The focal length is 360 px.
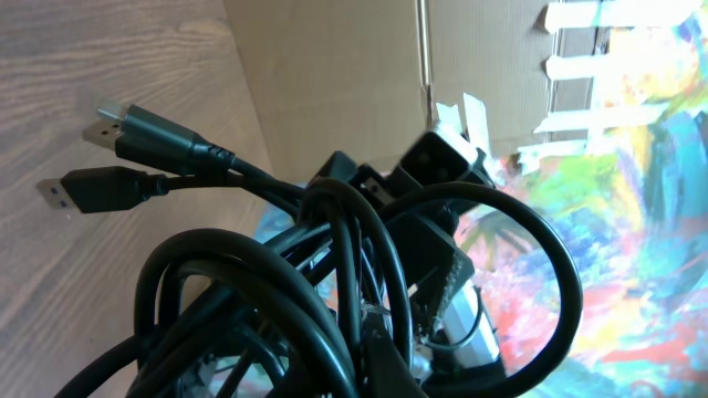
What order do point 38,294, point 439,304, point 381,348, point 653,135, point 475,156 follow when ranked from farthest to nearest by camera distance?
point 653,135 → point 38,294 → point 475,156 → point 439,304 → point 381,348

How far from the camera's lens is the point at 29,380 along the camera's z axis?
0.940 ft

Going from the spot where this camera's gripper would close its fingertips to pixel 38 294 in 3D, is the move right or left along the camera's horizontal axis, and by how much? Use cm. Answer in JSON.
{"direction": "left", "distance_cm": 26.7}

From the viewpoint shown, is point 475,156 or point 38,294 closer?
point 475,156

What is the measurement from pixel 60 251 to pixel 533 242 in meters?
1.167

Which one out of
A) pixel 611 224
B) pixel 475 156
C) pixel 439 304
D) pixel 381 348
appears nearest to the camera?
pixel 381 348

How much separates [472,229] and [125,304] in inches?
37.33

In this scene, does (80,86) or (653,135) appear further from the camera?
(653,135)

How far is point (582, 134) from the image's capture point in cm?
94.2

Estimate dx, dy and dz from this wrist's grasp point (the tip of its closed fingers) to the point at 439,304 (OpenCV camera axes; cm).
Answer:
(5.7, 3.6, 14.3)

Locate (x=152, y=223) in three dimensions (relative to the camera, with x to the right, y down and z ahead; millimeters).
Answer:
(-259, 31, 456)

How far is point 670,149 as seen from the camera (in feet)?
3.161

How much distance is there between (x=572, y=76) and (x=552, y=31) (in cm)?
12.6

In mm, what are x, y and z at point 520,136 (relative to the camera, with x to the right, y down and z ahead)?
(437, -166, 946)

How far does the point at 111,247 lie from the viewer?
0.386m

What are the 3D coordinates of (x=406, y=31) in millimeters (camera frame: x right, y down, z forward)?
(117, -384, 818)

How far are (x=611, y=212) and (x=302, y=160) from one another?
0.926m

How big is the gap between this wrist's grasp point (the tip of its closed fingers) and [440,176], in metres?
0.187

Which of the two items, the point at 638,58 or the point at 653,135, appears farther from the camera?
the point at 653,135

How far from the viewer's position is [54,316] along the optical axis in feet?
1.028

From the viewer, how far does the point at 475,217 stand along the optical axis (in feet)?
3.572

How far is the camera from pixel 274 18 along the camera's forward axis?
804 millimetres

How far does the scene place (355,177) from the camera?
0.953 feet

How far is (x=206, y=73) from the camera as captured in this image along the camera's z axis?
2.173 feet

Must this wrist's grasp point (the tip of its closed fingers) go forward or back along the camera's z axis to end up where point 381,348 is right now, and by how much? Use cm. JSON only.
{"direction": "back", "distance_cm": 2.4}

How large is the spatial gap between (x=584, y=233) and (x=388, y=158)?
672 mm

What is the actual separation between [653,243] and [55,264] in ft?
4.774
